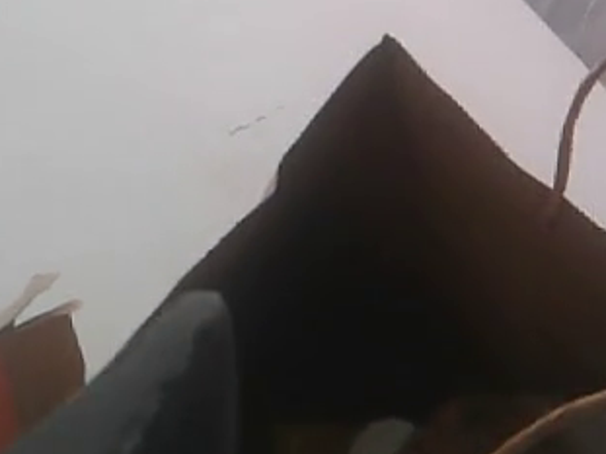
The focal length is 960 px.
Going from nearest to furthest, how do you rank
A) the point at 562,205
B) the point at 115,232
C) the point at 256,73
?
the point at 562,205 → the point at 115,232 → the point at 256,73

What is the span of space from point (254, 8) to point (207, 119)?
3.95 inches

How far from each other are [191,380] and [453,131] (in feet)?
0.673

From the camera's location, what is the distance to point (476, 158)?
29.3 cm

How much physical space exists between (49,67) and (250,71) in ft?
0.389

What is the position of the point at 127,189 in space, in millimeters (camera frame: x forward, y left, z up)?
(560, 98, 22)

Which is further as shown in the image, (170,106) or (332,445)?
(170,106)

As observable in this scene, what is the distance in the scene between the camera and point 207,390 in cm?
10.6

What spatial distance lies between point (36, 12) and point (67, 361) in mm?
311

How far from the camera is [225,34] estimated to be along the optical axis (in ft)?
2.058

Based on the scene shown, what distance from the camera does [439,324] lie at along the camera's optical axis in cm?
36.3

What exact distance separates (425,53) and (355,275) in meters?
0.342

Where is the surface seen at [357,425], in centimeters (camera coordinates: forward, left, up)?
(36.1, -2.0, -7.2)

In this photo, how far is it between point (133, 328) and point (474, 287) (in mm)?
239

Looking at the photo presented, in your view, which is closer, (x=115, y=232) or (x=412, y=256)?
(x=412, y=256)

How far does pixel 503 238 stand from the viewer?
0.308 m

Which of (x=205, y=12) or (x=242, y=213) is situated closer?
(x=242, y=213)

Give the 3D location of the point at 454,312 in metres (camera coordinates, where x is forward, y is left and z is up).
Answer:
(0.354, -0.056, -0.032)

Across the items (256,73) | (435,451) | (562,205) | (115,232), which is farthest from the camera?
(256,73)

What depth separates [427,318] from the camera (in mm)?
365

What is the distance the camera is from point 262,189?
57.6 cm

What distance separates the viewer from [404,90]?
29.5cm

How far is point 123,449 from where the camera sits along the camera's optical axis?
8.7 centimetres
